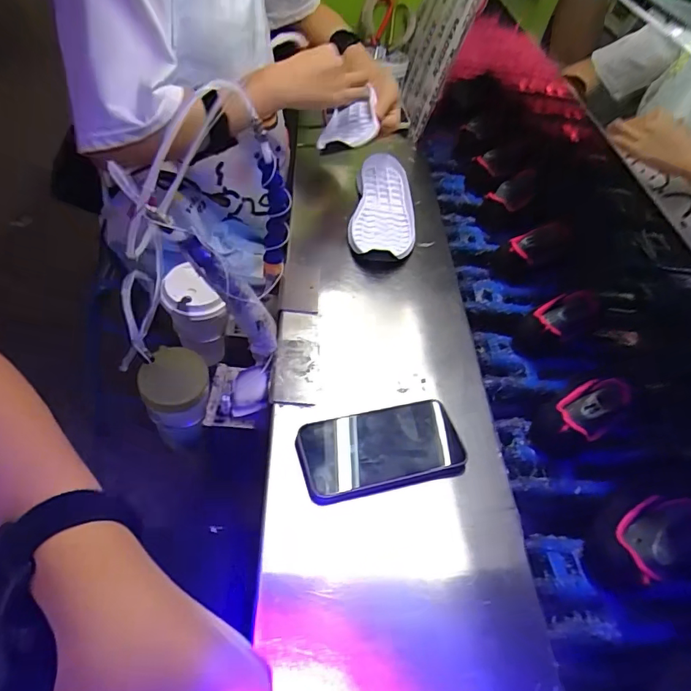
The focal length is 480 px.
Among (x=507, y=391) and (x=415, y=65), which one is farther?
(x=415, y=65)

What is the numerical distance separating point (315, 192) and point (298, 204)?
0.050 m

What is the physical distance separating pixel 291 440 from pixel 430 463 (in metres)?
0.149

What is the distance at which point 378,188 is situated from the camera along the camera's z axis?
0.803m

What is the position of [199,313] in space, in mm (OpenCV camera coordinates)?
(-181, -39, 597)

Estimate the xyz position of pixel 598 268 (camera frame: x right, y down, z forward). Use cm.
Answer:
(47.3, -14.4, 90.1)

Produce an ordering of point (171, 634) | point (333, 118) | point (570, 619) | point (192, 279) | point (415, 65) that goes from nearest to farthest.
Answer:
1. point (171, 634)
2. point (570, 619)
3. point (192, 279)
4. point (333, 118)
5. point (415, 65)

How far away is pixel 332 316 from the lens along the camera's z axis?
0.601 m

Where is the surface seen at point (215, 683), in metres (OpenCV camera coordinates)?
(-0.057, 0.148, 0.211)

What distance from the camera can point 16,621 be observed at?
8.72 inches

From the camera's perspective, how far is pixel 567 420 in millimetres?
515

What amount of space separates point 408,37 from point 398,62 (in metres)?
0.061

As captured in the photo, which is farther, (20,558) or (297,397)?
(297,397)

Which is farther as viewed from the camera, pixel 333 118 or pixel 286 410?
pixel 333 118

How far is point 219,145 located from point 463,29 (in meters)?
0.512

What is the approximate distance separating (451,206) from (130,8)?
0.589m

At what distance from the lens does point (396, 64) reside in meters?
1.073

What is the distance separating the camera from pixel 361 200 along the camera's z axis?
2.494 ft

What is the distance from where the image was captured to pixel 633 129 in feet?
2.309

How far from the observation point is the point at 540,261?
28.62 inches

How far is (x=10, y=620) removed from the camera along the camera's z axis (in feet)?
0.726

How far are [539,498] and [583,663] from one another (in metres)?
0.151

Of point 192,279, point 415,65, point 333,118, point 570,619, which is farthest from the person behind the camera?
point 415,65
